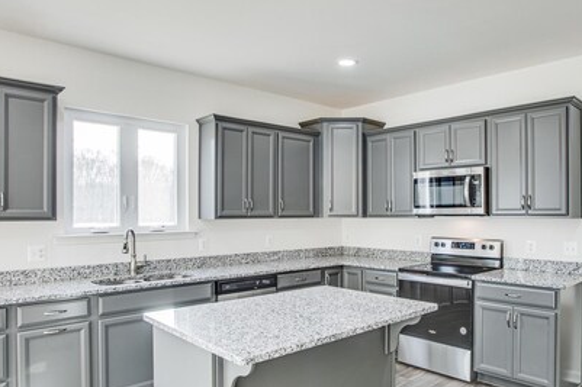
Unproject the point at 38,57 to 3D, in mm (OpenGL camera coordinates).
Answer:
(-1907, 1038, -3682)

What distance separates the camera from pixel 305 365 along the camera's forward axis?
2.18 meters

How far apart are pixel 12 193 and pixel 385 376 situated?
2.82 m

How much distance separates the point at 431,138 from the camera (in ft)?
14.2

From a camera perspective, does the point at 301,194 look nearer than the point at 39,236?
No

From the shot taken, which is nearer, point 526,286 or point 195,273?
point 526,286

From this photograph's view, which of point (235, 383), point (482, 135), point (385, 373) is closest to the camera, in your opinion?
point (235, 383)

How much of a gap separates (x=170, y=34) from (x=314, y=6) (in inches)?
46.8

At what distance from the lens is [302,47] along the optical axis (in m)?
3.66

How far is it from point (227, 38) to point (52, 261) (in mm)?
2208

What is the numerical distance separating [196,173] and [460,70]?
9.02 ft

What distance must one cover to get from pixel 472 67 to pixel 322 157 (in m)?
1.84

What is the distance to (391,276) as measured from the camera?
4.24 m

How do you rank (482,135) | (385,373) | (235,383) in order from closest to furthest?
(235,383)
(385,373)
(482,135)

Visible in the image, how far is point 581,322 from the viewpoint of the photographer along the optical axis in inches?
133

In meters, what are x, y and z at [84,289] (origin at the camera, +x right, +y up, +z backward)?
(-1.42, -0.68, -3.25)

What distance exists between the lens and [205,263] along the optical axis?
4.44 m

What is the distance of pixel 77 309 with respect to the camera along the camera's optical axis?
10.4 ft

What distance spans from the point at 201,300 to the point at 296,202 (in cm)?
158

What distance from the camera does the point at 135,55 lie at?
4.01 m

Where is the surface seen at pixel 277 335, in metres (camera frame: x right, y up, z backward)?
(-0.05, -0.62, -1.88)

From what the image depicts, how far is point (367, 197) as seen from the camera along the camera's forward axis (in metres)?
4.95

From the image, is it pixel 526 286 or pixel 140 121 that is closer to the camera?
pixel 526 286
